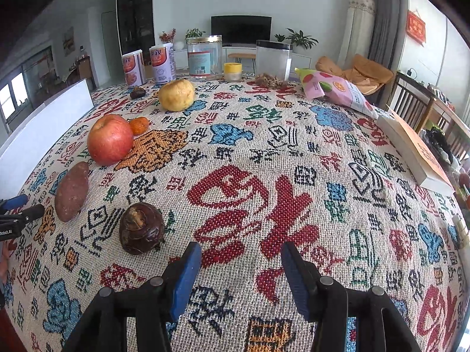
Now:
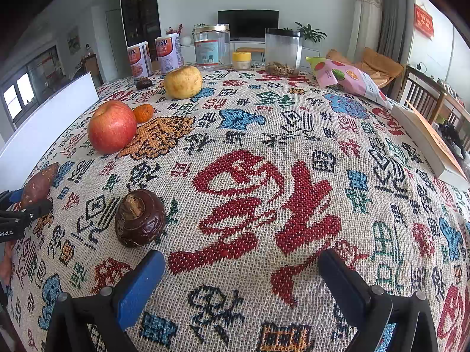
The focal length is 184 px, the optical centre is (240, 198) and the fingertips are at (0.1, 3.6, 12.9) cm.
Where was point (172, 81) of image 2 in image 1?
[166, 94]
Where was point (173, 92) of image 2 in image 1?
[166, 105]
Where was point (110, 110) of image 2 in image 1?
[109, 124]
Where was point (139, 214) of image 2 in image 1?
[142, 225]
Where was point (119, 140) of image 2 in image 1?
[117, 153]
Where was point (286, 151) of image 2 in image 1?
[271, 167]
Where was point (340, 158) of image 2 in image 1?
[320, 172]
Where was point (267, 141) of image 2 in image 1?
[254, 157]
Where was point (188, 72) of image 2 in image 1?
[182, 86]
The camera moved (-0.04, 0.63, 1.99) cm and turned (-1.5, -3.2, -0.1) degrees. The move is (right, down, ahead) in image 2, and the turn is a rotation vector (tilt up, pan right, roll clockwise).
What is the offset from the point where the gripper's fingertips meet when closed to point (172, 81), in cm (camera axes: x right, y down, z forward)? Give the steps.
Match in image 1: (166, 94)
Lens distortion: too large to triangulate
Depth ≈ 22.5 cm
Right of the camera ≈ -10.3 cm
Down from the camera ≈ -18.0 cm
From the fingertips = (right, down, depth) - fingertips = (-10.3, -18.0, 22.5) - (0.1, 3.6, 12.9) = (-10.4, -21.6, 9.6) cm
Between the fingers? no
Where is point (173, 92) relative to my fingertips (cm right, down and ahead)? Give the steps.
Match in image 1: (166, 105)
Lens distortion: too large to triangulate
Depth ≈ 24.0 cm
Right of the camera ≈ -10.6 cm
Down from the camera ≈ -16.8 cm
From the fingertips = (right, down, depth) - fingertips = (-10.6, -16.8, 24.0) - (0.1, 3.6, 12.9) = (-10.7, -20.4, 11.1) cm
Between the fingers? no
